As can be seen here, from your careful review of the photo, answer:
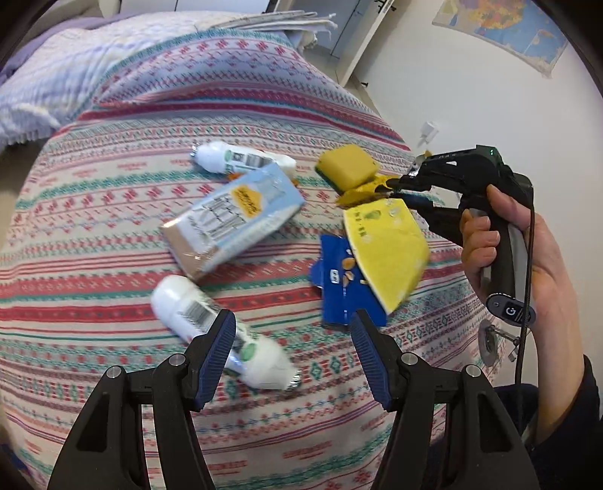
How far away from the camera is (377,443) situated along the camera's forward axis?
5.69 inches

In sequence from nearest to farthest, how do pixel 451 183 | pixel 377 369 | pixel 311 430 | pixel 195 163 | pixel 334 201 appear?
pixel 377 369 → pixel 311 430 → pixel 451 183 → pixel 195 163 → pixel 334 201

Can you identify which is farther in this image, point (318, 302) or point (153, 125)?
point (153, 125)

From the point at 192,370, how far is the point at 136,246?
5.59 inches

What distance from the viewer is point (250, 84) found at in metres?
0.259

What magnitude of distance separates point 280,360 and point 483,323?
342 mm

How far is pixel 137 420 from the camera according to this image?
0.051m

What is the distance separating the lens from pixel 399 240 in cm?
20.0

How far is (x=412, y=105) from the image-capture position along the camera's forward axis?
91.3 centimetres

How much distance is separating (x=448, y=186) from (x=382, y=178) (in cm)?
9.7

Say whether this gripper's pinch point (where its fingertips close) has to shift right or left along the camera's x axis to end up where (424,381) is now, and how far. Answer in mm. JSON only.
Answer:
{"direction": "right", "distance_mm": 43}

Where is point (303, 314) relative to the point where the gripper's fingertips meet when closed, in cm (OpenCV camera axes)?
(0.8, 1.4, 5.5)

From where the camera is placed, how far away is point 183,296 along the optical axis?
0.132 m

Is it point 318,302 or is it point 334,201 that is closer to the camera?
point 318,302

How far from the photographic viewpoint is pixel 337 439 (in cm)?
13.9

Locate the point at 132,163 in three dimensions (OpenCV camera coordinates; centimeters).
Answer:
(-18.0, -10.1, 19.5)

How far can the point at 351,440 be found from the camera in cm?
14.1

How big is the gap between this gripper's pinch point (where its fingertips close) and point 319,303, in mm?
68

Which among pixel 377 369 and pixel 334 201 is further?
pixel 334 201

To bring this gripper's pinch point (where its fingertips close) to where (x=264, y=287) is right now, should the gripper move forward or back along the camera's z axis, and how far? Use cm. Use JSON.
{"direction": "forward", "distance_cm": 5.5}

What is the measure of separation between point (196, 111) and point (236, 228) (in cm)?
23.0

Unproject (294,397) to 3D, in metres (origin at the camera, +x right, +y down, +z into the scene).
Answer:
(0.000, 0.107, 0.150)

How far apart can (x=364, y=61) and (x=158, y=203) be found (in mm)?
2208

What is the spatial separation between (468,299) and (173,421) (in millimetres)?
380

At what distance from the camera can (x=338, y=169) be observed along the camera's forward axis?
269 millimetres

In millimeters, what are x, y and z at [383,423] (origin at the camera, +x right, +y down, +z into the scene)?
(79, 152, 156)

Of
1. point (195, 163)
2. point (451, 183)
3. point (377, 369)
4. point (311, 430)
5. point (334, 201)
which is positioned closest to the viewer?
point (377, 369)
